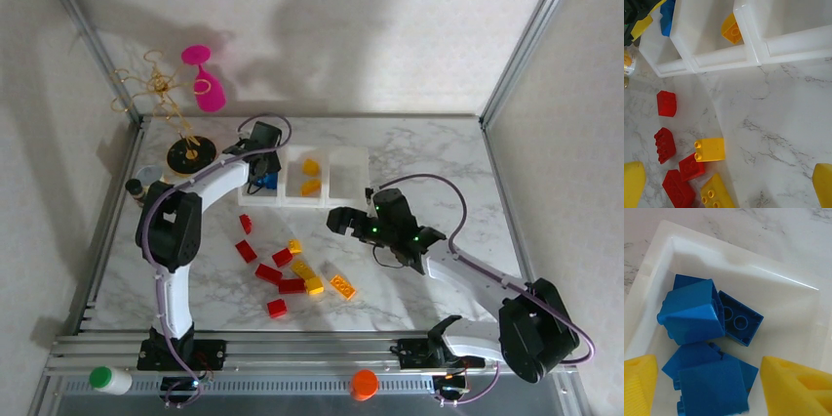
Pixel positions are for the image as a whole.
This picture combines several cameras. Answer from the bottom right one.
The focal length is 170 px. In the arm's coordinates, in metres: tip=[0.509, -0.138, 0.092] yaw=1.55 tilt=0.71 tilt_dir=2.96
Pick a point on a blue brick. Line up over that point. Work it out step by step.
Blue brick: at (714, 387)
Spot straight below the gripper: (706, 361)
Gap right in the image ~ 0.005 m
Gap up in the image ~ -0.016 m
Image right, in the arm's axes = (cos(yaw), sin(yaw)) = (cos(1.55), sin(1.55)) = (0.021, 1.000)
Image up, in the arm's axes = (-sin(yaw), cos(yaw)) = (-1.000, 0.021)
Move = gap right * image right + gap up * image up = 0.005 * (0.021, 1.000) + (-0.016) * (-1.000, 0.021) = (0.016, 0.005) m
New position = tip + move = (0.509, -0.138) + (0.016, 0.005) = (0.525, -0.133) m
Distance to move = sqrt(0.016**2 + 0.005**2) = 0.017 m
Lined up before moving (within 0.02 m)? 0.017 < 0.02, so yes
